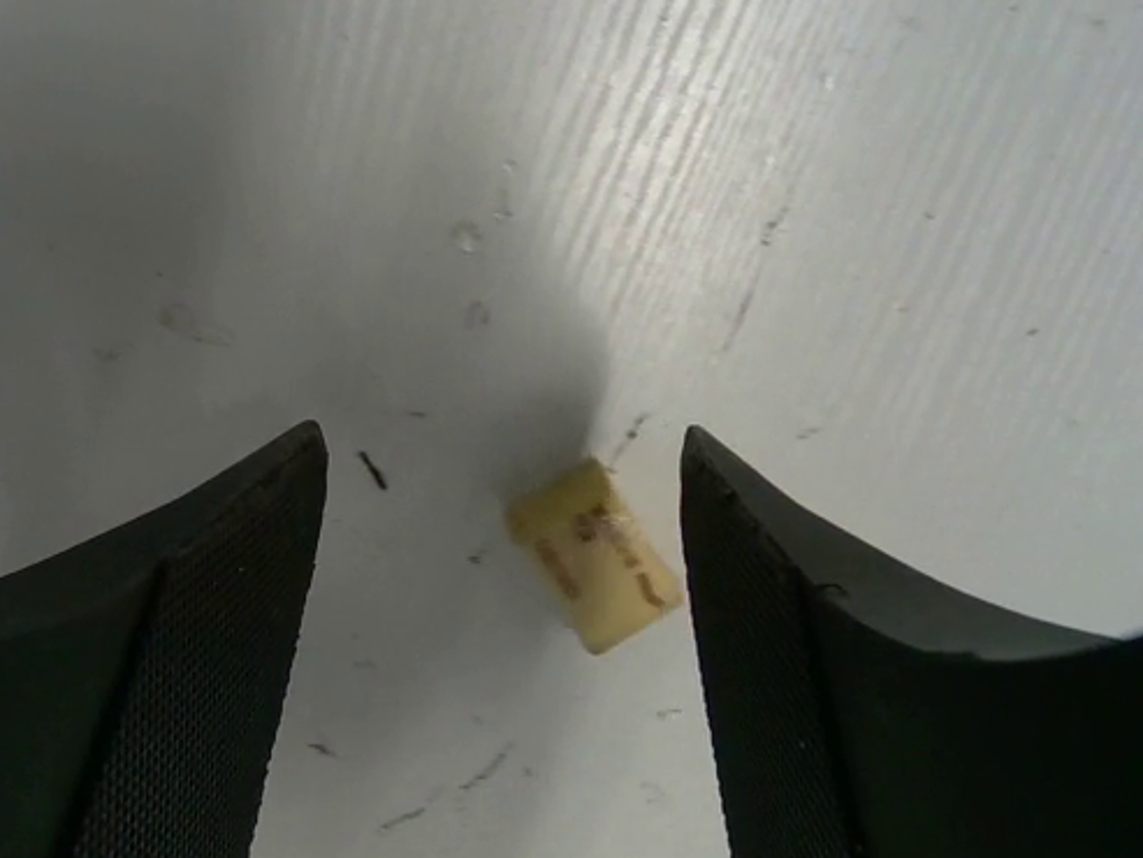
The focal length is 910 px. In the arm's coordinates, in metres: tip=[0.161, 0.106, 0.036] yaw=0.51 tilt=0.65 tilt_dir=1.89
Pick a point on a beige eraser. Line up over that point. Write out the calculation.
Beige eraser: at (578, 529)
Spot straight below the gripper: (484, 394)
Offset right in the image ≈ 0.017 m
Offset up in the image ≈ -0.023 m
Image right, in the arm's axes = (cos(yaw), sin(yaw)) = (cos(0.51), sin(0.51)) = (0.873, 0.488)
Image up, in the arm's axes = (-sin(yaw), cos(yaw)) = (-0.488, 0.873)
Move = offset right × image right + offset up × image up = 0.017 × (0.873, 0.488) + (-0.023) × (-0.488, 0.873) = (0.026, -0.012) m
New position = tip + move = (0.161, 0.106) + (0.026, -0.012) = (0.187, 0.094) m
Length of the move = √(0.026² + (-0.012)²) = 0.029 m
Already lined up (within 0.02 m)? 0.029 ≥ 0.02, so no
